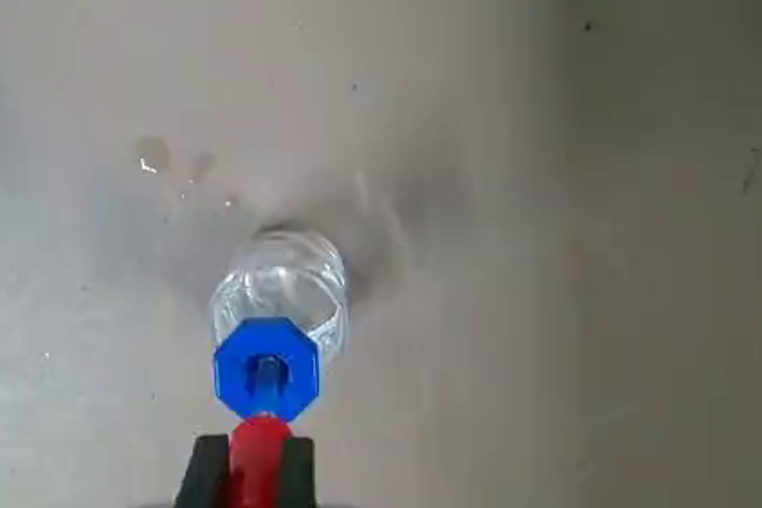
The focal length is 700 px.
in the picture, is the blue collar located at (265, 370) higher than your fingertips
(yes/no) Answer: Yes.
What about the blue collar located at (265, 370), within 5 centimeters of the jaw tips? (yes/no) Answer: No.
